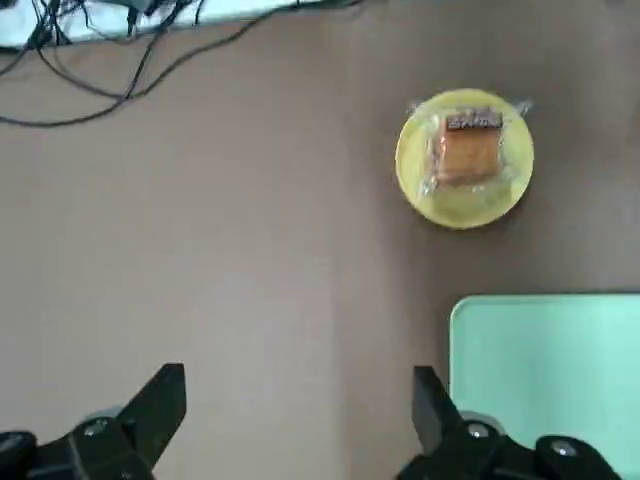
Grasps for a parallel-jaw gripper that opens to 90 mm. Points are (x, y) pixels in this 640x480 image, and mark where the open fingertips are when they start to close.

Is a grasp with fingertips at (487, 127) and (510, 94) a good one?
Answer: Yes

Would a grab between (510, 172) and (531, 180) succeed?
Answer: Yes

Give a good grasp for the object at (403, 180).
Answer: [[498, 140], [526, 117]]

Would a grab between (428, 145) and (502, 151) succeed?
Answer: Yes

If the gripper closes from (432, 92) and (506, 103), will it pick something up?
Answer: No

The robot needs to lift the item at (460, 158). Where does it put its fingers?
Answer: [[427, 150], [501, 147]]

